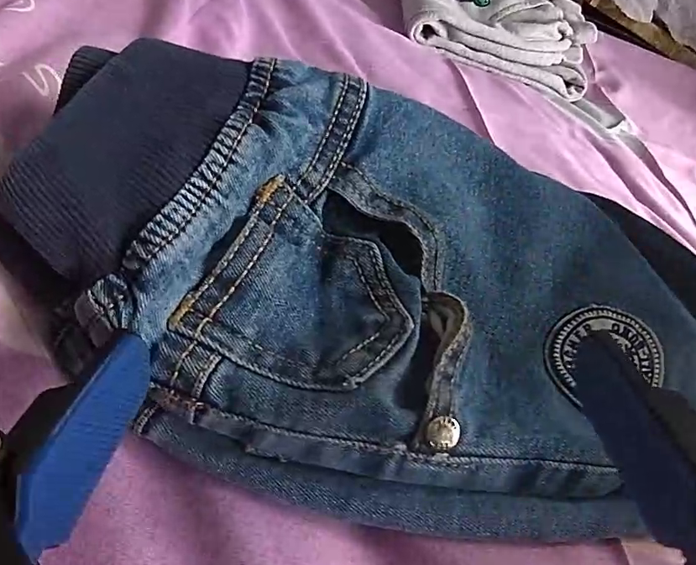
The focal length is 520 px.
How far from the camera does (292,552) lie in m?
0.119

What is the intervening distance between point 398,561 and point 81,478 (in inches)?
3.29

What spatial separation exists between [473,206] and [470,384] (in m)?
0.070

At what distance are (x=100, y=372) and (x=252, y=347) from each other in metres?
0.043

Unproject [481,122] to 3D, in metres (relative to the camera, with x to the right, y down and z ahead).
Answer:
(0.101, -0.119, 0.365)

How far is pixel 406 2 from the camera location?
48.7 cm

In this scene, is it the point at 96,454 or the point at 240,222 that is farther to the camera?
the point at 240,222

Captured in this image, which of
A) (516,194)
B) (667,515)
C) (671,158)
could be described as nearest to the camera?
(667,515)

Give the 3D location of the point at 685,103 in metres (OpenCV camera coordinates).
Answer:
(0.541, -0.263, 0.658)

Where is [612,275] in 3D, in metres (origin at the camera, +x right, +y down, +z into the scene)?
(0.111, 0.001, 0.197)

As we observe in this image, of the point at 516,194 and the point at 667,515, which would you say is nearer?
the point at 667,515

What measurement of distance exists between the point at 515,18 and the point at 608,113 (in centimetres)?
16.0

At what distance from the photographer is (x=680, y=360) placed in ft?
0.594

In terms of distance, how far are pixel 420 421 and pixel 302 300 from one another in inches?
1.83

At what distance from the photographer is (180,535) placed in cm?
11.2

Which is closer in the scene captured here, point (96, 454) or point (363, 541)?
point (96, 454)

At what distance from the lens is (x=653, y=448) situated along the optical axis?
0.253 ft

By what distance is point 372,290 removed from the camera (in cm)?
15.3

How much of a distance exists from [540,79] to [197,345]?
526mm

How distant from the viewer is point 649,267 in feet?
0.679

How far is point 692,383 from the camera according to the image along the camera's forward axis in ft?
0.578

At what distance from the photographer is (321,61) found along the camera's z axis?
347 millimetres

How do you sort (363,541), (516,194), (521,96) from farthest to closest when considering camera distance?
(521,96) → (516,194) → (363,541)
